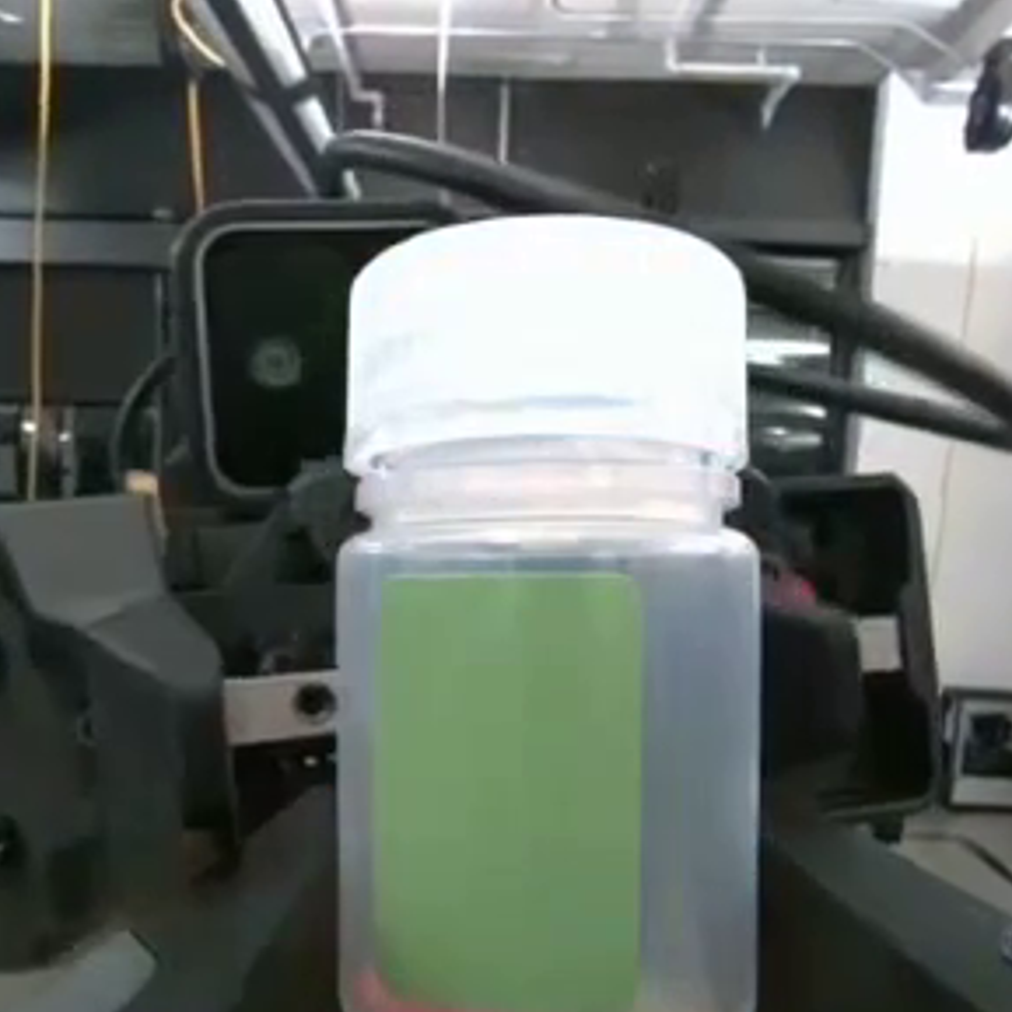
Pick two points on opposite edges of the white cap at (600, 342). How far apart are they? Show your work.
Real span ≈ 3.1 cm
Edges: (347, 345), (743, 341)
Span in pixels = sqrt((743 - 347)^2 + (345 - 341)^2) = 396 px
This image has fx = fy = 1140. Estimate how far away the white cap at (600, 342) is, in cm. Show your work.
Distance from the camera = focal length * real span / span in pixels = 1140 * 3.1 / 396 = 8.9 cm
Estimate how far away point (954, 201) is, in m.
4.125
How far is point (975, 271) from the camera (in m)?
4.137
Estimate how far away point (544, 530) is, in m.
0.082
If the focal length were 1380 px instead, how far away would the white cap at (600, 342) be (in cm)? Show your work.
Distance from the camera = focal length * real span / span in pixels = 1380 * 3.1 / 396 = 10.8 cm
